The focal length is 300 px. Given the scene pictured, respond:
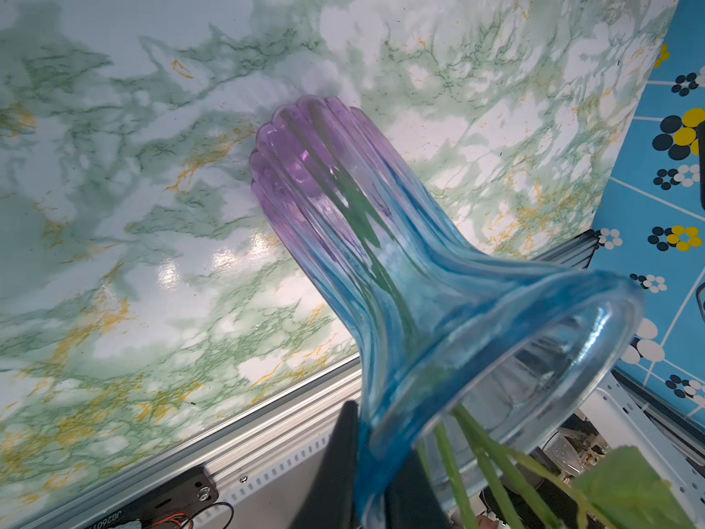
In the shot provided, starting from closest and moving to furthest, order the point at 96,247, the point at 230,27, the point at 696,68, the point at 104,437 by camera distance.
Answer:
the point at 230,27 < the point at 96,247 < the point at 104,437 < the point at 696,68

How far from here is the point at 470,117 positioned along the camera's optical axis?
0.311 meters

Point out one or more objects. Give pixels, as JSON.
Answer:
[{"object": "blue-to-purple ribbed glass vase", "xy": [361, 237]}]

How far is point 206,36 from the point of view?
0.596 ft

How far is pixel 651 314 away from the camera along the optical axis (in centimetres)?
60.8

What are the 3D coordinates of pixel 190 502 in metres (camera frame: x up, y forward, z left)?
(-0.260, 0.368, 0.188)

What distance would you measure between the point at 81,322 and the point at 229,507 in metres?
0.321

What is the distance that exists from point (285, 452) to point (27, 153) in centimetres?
41.1

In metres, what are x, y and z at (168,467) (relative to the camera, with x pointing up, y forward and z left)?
(-0.207, 0.344, 0.201)

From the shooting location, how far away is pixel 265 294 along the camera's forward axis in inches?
11.66

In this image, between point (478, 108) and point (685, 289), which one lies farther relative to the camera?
point (685, 289)

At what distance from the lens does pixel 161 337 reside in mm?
267

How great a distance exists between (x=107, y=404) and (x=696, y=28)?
2.977 feet

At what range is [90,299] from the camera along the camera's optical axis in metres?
0.226

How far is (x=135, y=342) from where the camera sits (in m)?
0.259

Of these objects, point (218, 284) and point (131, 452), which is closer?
point (218, 284)

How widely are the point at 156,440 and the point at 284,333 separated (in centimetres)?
15.9

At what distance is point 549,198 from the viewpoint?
46.9 cm
